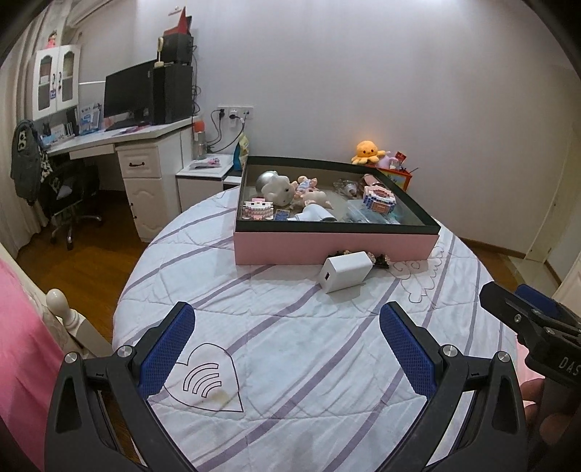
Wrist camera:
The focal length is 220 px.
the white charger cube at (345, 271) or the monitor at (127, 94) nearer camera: white charger cube
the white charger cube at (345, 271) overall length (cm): 6
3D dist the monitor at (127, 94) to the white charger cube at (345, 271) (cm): 176
